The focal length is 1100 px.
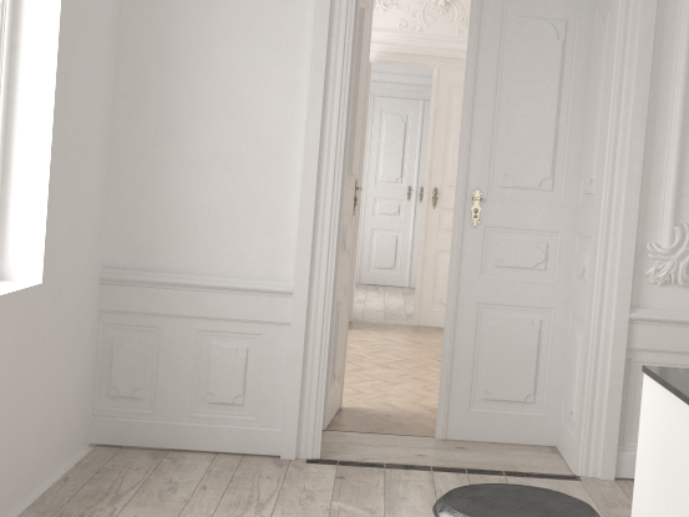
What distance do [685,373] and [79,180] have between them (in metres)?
2.81

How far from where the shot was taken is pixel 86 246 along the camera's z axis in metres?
4.85

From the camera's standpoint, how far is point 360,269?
46.7 ft

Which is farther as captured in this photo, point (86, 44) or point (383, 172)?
point (383, 172)

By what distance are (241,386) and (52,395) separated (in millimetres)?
918

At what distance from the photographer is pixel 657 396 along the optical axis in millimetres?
2651

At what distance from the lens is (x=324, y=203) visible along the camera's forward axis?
16.7 feet

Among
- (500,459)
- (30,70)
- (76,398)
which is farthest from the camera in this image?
(500,459)

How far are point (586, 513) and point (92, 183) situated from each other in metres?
3.01

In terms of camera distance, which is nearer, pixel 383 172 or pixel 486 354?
pixel 486 354

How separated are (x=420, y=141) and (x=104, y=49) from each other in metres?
9.46

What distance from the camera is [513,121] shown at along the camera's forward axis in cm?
559

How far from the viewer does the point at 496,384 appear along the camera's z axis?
5689mm

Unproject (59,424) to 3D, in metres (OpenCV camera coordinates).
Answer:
(-1.16, 0.68, 4.67)

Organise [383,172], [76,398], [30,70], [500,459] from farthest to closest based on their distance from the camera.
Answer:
1. [383,172]
2. [500,459]
3. [76,398]
4. [30,70]

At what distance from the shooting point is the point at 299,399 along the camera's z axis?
512 centimetres

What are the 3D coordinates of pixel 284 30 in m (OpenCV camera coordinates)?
(-0.27, -1.04, 5.06)

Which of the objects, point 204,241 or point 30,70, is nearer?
point 30,70

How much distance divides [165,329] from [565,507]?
294cm

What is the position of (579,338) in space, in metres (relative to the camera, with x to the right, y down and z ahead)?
(1.14, 0.39, 5.25)

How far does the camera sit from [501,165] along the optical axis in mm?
5633

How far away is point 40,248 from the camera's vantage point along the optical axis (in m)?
4.26

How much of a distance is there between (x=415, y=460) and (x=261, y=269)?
1.17m
